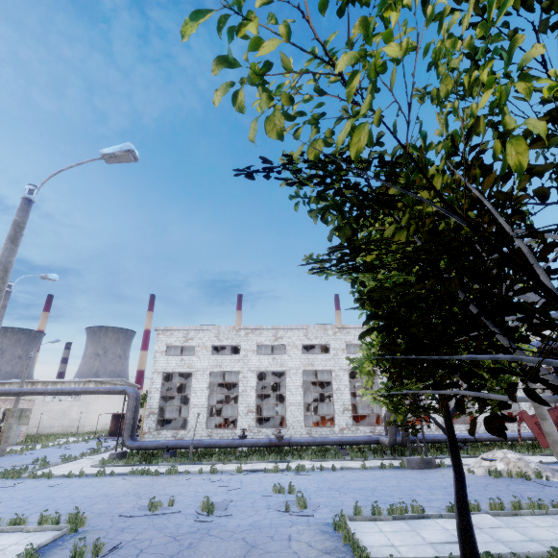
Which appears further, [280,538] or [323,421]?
[323,421]

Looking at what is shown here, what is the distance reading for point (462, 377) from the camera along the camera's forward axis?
2747mm

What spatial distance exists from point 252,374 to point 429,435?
52.9 feet

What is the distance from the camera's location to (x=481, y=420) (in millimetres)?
28078

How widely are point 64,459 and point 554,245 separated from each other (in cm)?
3106

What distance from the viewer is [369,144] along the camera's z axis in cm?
215

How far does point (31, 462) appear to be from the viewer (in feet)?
78.8

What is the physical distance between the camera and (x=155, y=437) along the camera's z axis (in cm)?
2783

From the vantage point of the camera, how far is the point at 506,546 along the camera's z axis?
8.00 m

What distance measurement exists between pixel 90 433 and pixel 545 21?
5995cm

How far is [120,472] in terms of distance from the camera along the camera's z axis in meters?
19.5

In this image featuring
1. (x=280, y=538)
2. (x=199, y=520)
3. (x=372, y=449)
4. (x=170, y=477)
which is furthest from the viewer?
(x=372, y=449)

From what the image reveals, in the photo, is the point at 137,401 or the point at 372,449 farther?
the point at 137,401

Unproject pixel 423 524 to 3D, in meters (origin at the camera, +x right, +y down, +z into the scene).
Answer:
(4.69, 7.97, 9.67)

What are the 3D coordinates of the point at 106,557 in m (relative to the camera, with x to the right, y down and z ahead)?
(-4.57, 7.41, 8.24)

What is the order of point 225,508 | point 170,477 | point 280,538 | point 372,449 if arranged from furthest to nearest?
point 372,449 → point 170,477 → point 225,508 → point 280,538

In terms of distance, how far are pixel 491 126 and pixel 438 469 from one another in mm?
20448

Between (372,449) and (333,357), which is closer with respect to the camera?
(372,449)

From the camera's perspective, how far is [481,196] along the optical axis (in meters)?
3.04

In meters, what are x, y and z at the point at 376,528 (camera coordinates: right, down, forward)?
(3.12, 7.90, 9.49)

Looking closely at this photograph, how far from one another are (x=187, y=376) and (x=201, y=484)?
2638 centimetres

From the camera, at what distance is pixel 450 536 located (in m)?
8.66

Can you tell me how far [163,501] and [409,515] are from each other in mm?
9801
